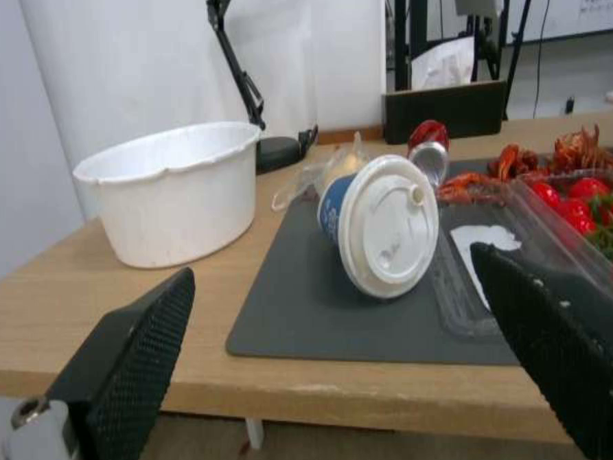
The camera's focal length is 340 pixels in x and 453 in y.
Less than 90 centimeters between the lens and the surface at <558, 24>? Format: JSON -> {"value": false}
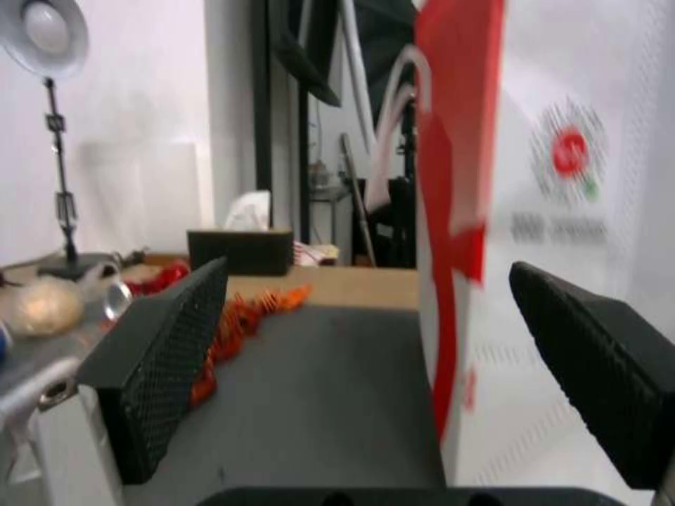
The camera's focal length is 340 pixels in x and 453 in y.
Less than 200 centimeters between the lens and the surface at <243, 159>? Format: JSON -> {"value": true}
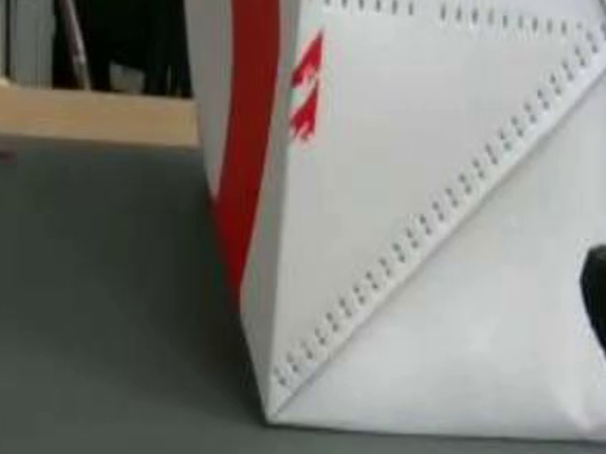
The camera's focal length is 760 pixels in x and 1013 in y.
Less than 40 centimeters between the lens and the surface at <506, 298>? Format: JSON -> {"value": true}
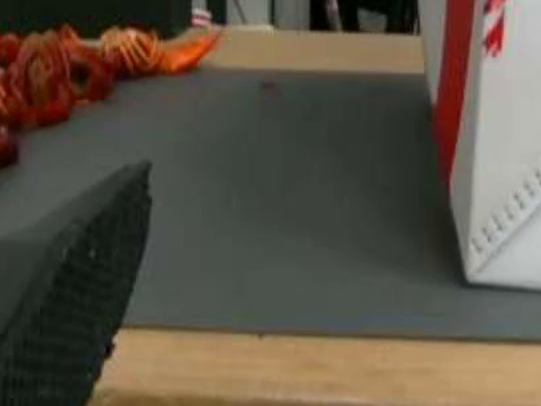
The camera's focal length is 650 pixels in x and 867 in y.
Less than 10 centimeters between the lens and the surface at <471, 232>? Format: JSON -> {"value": false}
